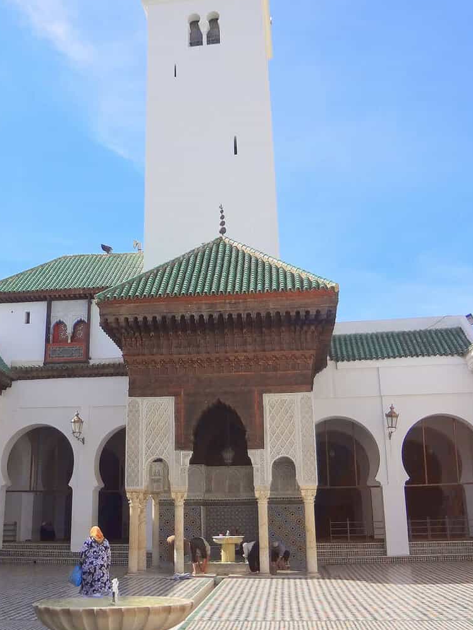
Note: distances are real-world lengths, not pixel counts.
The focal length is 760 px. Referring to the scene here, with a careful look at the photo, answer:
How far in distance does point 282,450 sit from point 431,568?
3000mm

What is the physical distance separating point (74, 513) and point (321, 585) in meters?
5.72

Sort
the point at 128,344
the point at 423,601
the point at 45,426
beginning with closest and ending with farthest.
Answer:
the point at 423,601 → the point at 128,344 → the point at 45,426

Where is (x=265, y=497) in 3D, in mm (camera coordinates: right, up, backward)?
(375, -2389, -10083)

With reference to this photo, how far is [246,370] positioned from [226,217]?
4793mm

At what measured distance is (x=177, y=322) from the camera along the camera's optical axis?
1031cm

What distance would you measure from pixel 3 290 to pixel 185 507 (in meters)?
6.08

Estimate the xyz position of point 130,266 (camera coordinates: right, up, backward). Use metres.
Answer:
(-2.25, 1.02, -15.95)

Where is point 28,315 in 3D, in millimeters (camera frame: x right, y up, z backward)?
(-4182, -15, -15038)

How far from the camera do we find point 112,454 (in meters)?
16.3

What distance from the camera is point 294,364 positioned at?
10.5 m

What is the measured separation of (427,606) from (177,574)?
12.5 ft

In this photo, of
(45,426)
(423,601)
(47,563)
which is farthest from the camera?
(45,426)

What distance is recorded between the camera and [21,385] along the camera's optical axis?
1413 centimetres

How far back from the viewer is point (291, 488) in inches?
466

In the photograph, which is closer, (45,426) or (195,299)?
(195,299)

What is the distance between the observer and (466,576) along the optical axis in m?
9.84

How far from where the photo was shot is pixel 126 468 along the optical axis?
10.5 m

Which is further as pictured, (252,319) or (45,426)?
(45,426)

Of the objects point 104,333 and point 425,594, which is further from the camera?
point 104,333

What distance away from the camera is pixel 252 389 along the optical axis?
1045 centimetres

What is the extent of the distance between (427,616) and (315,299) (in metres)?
4.46

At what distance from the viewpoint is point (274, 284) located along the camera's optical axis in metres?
10.3
